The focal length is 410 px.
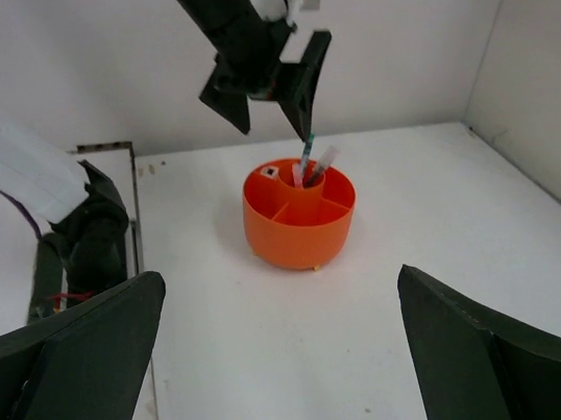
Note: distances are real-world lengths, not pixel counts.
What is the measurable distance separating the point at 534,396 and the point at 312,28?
75.5 cm

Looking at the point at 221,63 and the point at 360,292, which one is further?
the point at 360,292

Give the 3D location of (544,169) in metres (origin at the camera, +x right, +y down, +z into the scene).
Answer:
(0.493, -0.076, 0.748)

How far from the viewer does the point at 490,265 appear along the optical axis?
1.902 ft

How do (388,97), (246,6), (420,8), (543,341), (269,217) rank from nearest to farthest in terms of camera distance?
(543,341), (246,6), (269,217), (420,8), (388,97)

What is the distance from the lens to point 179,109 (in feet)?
2.47

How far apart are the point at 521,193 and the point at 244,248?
0.51m

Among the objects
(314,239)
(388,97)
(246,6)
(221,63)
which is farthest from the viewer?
(388,97)

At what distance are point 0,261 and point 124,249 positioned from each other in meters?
0.16

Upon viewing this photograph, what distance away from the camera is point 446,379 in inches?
3.95

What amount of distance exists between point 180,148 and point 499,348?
0.78 meters

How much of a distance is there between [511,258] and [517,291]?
0.06m

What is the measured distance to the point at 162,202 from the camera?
0.65 m

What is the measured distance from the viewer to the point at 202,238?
59.6 centimetres

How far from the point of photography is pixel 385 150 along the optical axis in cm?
80.2

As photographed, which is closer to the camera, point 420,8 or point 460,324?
point 460,324

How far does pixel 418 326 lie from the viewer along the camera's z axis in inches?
4.87

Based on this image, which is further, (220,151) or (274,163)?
(220,151)

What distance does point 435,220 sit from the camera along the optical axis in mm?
649

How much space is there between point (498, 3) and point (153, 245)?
78.8 centimetres

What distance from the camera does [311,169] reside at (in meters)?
0.54

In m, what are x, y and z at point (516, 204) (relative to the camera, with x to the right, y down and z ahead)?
(0.407, -0.009, 0.692)

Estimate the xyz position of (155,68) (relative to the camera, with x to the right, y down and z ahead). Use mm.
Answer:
(-207, -236, 698)
